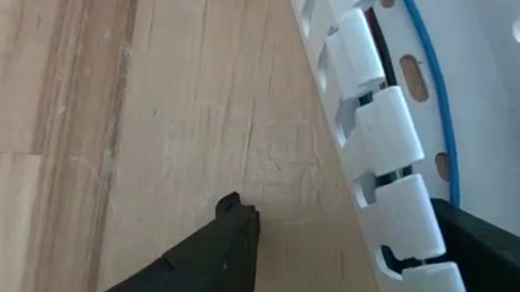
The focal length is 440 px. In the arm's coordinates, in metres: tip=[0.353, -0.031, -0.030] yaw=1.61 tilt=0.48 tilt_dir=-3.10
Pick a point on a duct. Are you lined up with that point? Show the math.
Duct: pixel (394, 194)
Going straight down, the gripper lands at: (347, 224)
Error right in the image ≈ 0.006 m
Error up in the image ≈ 0.007 m
Image right, in the arm's axes = (cos(yaw), sin(yaw)) = (cos(1.61), sin(1.61)) = (-0.039, 0.999)
Image up, in the arm's axes = (-sin(yaw), cos(yaw)) = (-0.999, -0.039)
Move = error right × image right + error up × image up = 0.006 × (-0.039, 0.999) + 0.007 × (-0.999, -0.039) = (-0.007, 0.006) m
Target = tip + move = (0.353, -0.031) + (-0.007, 0.006) = (0.346, -0.025) m
Length of the move = √((-0.007)² + 0.006²) = 0.009 m
Lined up (within 0.02 m)? 0.009 < 0.02, so yes
